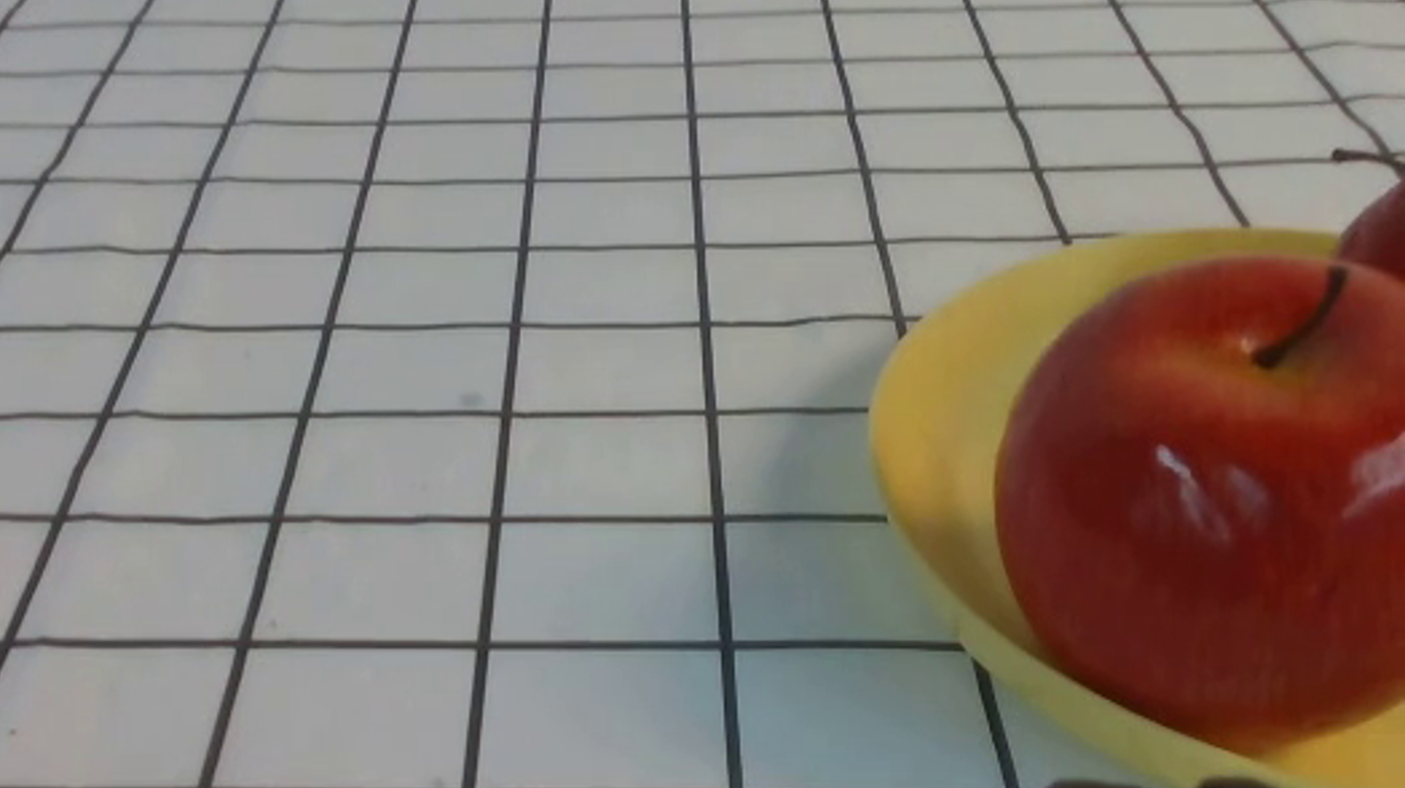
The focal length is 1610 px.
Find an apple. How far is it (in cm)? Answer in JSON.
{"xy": [1199, 478], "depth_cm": 24.8}
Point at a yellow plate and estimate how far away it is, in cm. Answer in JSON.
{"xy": [955, 376], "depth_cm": 36.6}
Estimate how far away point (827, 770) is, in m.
0.292
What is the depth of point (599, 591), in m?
0.333
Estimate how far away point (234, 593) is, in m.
0.339
